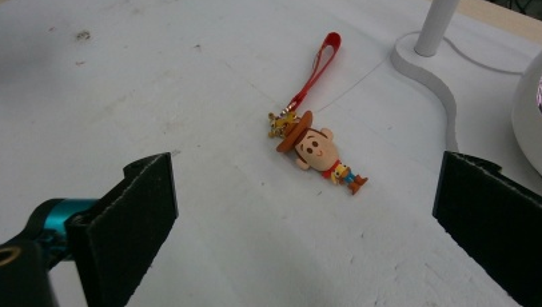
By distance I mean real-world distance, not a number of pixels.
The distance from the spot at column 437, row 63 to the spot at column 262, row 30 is 18.9cm.
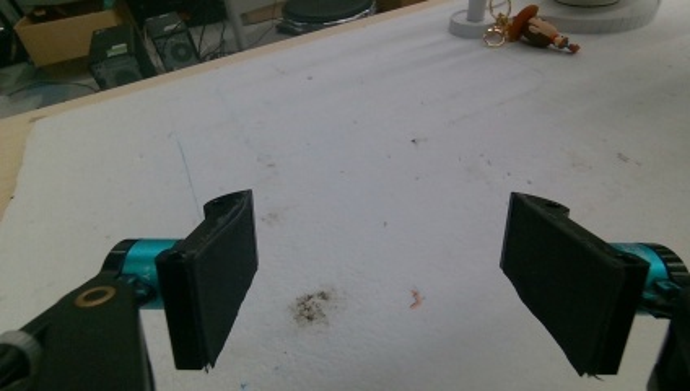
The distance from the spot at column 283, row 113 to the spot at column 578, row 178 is 25.4cm.
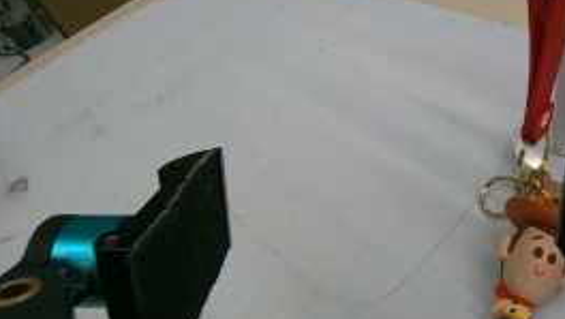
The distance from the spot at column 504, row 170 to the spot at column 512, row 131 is 3.0cm.
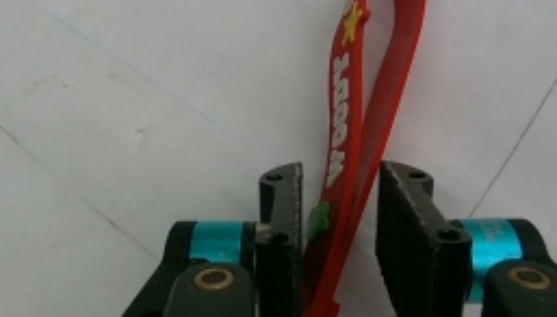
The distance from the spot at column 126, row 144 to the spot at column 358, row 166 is 6.4cm.
